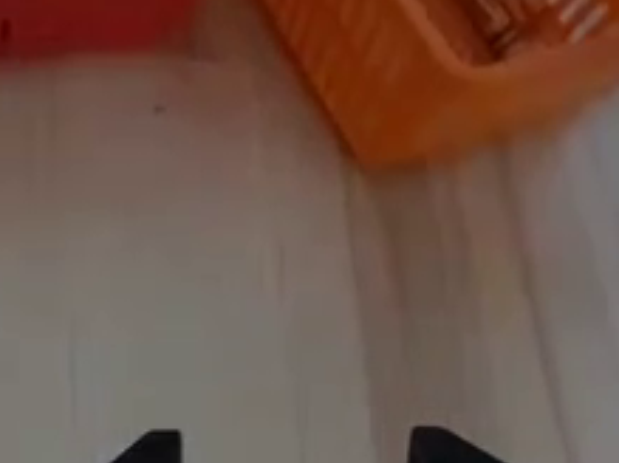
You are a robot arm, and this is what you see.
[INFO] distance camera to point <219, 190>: 23.1cm
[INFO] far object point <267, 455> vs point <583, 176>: point <583, 176>
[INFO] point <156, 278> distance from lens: 21.3cm
